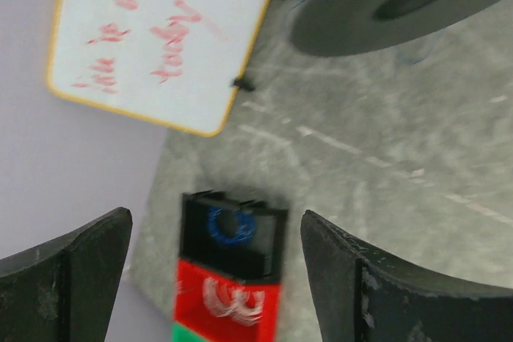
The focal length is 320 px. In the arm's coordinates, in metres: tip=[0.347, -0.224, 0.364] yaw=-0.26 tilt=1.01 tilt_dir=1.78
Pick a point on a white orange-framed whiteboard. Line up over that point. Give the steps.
White orange-framed whiteboard: at (149, 56)
Spot straight below the gripper: (375, 185)
Error right in the picture ≈ -0.291 m
Error up in the picture ≈ 0.190 m
Picture right, in the arm's axes = (cos(yaw), sin(yaw)) = (cos(-0.26), sin(-0.26)) = (0.966, -0.257)
Picture up, in the arm's axes = (-sin(yaw), cos(yaw)) = (0.257, 0.966)
Move = error right × picture right + error up × picture up = -0.291 × (0.966, -0.257) + 0.190 × (0.257, 0.966) = (-0.232, 0.258) m
Target = tip + move = (0.347, -0.224) + (-0.232, 0.258) = (0.115, 0.034) m
Distance to move = √((-0.232)² + 0.258²) = 0.347 m
Lined up already (within 0.02 m)? 0.347 ≥ 0.02, so no
